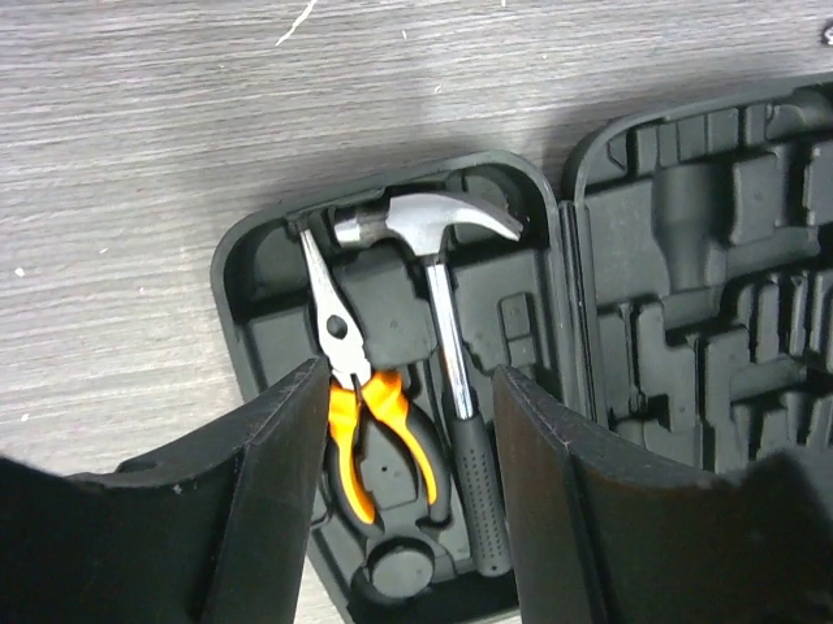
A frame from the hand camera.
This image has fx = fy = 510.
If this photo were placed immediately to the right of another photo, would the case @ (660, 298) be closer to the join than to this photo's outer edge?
No
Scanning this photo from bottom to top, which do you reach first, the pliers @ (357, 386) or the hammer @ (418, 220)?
The pliers
